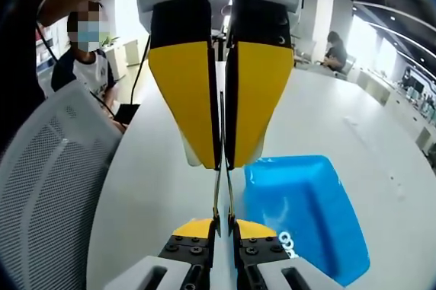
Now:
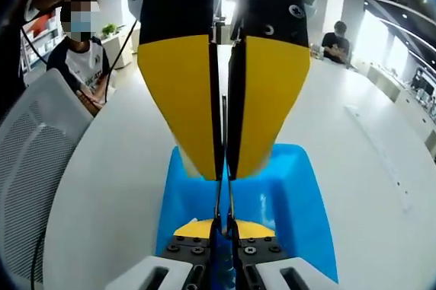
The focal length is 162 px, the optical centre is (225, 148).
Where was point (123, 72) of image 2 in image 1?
[121, 85]
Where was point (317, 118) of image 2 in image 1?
[323, 132]
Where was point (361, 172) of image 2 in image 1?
[360, 173]
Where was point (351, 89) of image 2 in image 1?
[346, 101]
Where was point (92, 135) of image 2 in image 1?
[127, 151]
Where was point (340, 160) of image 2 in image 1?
[344, 165]
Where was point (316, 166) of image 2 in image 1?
hidden
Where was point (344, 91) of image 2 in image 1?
[341, 104]
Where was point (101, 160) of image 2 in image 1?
[148, 176]
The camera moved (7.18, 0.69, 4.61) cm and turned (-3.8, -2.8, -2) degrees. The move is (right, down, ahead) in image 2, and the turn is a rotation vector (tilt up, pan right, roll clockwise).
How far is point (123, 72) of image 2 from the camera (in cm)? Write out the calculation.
Match in image 1: (121, 85)
Lens distortion: too large to triangulate
Estimated depth ≈ 221.7 cm
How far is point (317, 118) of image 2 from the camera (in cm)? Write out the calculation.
Match in image 1: (323, 132)
Lens distortion: too large to triangulate
Estimated depth ≈ 26.7 cm
